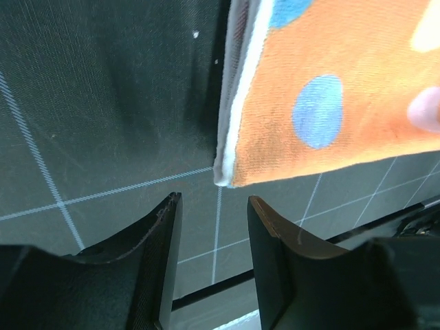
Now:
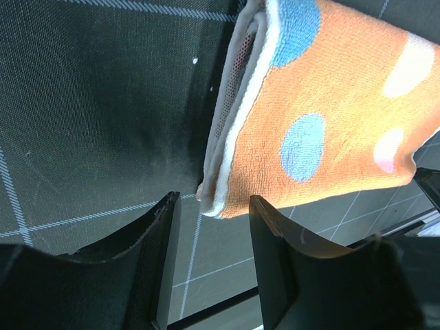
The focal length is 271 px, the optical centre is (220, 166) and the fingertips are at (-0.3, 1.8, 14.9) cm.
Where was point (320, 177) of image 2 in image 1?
[342, 143]
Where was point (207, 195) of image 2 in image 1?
[219, 166]
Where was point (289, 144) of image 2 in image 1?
[301, 109]
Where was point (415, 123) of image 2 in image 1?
out of view
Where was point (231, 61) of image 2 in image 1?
[232, 31]
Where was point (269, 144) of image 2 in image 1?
[279, 110]
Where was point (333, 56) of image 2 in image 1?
[343, 9]
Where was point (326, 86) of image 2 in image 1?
[340, 45]
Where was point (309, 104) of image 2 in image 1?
[321, 65]
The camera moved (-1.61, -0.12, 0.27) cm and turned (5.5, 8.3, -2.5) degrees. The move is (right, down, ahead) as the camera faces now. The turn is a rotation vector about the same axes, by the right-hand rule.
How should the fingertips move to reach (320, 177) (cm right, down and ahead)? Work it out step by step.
Same point in image 1: (342, 143)
Lens distortion: small
Corrected for the turn = (342, 143) rotated by (-5.5, -8.3, 2.5) degrees = (297, 174)
Parallax in x = 297 - 320 = -23 px
Pixels from centre = 297 - 220 = 77 px
Depth = (focal length · move right - pixels from centre · move ahead) / parallax = (271 · (-1.61) - 77 · 0.27) / (-23) = (-436.31 - 20.79) / (-23) = -457.1 / (-23) = 19.9 cm
Right of the camera = (x - centre x) · depth / focal length = (320 - 220) · 19.9 / 271 = 7.3 cm
Down from the camera = (y - centre y) · depth / focal length = (177 - 166) · 19.9 / 271 = 0.8 cm
From the fingertips = (right, down, depth) - fingertips = (7.3, 0.8, 19.9) - (-0.3, 1.8, 14.9) = (7.6, -1.0, 5.0) cm
Between the fingers? no
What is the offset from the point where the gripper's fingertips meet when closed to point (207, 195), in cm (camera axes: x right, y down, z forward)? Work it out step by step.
Same point in image 1: (219, 166)
Lens distortion: small
Corrected for the turn = (219, 166) rotated by (-5.5, -8.3, 2.5) degrees = (179, 191)
Parallax in x = 179 - 207 = -28 px
Pixels from centre = 179 - 220 = -41 px
Depth = (focal length · move right - pixels from centre · move ahead) / parallax = (271 · (-1.61) - (-41) · 0.27) / (-28) = (-436.31 - (-11.07)) / (-28) = -425.24 / (-28) = 15.2 cm
Right of the camera = (x - centre x) · depth / focal length = (207 - 220) · 15.2 / 271 = -0.7 cm
Down from the camera = (y - centre y) · depth / focal length = (195 - 166) · 15.2 / 271 = 1.6 cm
From the fingertips = (right, down, depth) - fingertips = (-0.7, 1.6, 15.2) - (-0.3, 1.8, 14.9) = (-0.4, -0.2, 0.3) cm
Between the fingers? yes
